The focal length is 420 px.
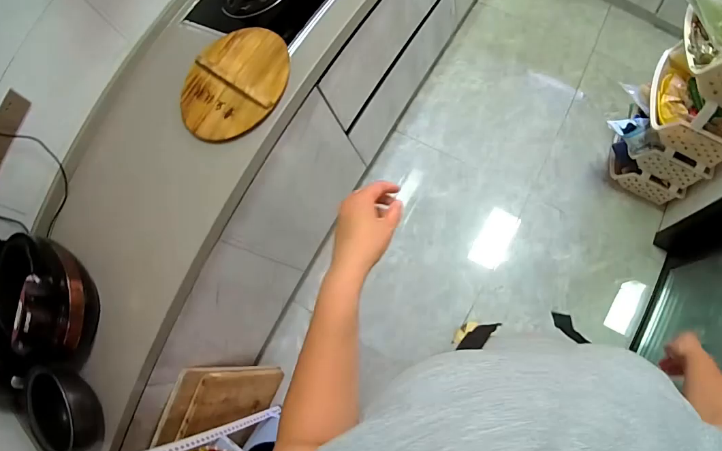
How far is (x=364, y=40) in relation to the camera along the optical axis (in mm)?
1040

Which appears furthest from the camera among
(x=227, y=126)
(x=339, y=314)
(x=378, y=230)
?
(x=227, y=126)

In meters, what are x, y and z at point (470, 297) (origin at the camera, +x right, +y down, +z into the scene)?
(0.380, 0.259, 1.425)

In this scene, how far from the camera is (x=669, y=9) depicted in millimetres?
1272

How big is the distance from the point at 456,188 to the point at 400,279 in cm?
39.8

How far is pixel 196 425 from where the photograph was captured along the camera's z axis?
1.08 meters

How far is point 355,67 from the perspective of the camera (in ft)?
3.55

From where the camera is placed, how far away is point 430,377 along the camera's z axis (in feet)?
1.02

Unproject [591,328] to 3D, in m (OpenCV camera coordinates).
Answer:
(0.847, 0.402, 1.364)

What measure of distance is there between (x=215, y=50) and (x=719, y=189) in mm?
1530

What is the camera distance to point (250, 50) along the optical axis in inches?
36.05

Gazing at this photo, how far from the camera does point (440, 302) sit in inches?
56.35

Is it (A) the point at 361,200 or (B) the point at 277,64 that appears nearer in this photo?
(A) the point at 361,200

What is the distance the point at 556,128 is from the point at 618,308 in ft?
7.75

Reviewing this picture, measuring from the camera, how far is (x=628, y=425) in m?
0.20

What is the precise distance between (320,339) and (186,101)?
2.511ft

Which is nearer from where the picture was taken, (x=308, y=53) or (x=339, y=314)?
(x=339, y=314)

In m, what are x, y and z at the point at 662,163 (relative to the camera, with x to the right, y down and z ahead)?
(0.946, -0.185, 1.059)

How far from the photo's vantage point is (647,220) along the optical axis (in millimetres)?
1339

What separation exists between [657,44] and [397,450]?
6.674 feet

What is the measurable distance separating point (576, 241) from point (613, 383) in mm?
1274

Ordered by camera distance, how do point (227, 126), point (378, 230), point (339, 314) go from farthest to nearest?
point (227, 126), point (378, 230), point (339, 314)
